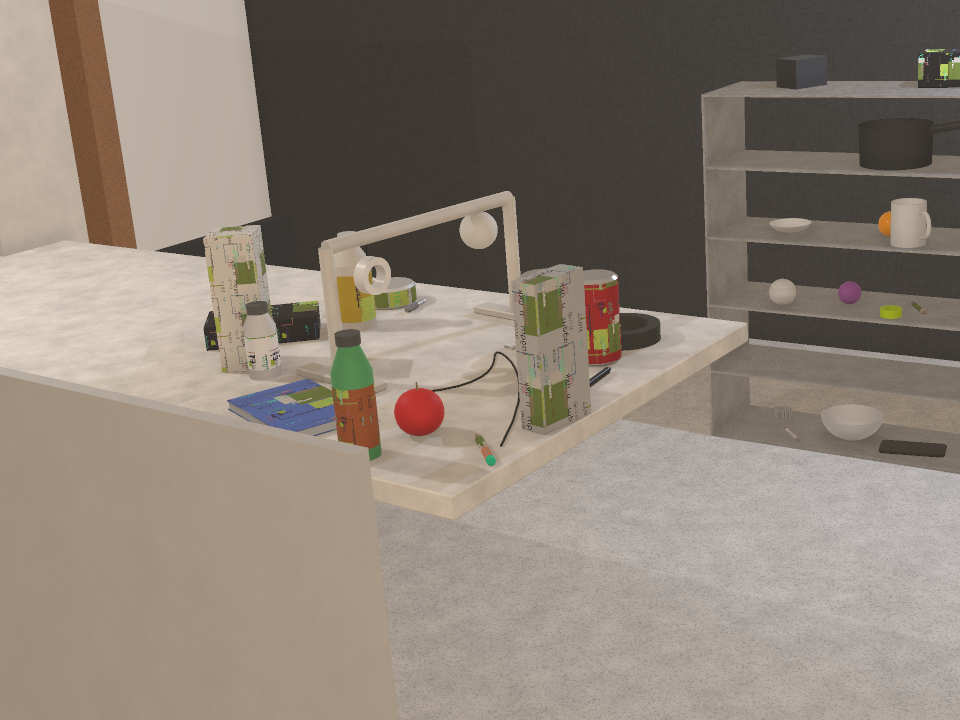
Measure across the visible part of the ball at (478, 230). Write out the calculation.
Physical size ≈ 5.3 cm
Opposite edges: (461, 236), (496, 225)
Apparent size = sqrt((496 - 461)^2 + (236 - 225)^2) = 37 px
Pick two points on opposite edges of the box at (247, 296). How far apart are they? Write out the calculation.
Physical size ≈ 8.1 cm
Opposite edges: (212, 302), (268, 294)
Apparent size = sqrt((268 - 212)^2 + (302 - 294)^2) = 57 px
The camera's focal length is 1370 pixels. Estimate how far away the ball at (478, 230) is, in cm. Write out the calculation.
Distance from the camera = focal length * physical size / apparent size = 1370 * 5.3 / 37 = 196.2 cm
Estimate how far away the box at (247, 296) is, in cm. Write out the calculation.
Distance from the camera = focal length * physical size / apparent size = 1370 * 8.1 / 57 = 194.7 cm
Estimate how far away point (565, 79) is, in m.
4.493
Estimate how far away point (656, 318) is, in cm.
198.0
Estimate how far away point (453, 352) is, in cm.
198.1
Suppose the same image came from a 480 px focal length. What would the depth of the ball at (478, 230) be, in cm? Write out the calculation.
Distance from the camera = focal length * physical size / apparent size = 480 * 5.3 / 37 = 68.8 cm
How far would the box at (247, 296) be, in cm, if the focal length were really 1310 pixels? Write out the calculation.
Distance from the camera = focal length * physical size / apparent size = 1310 * 8.1 / 57 = 186.2 cm
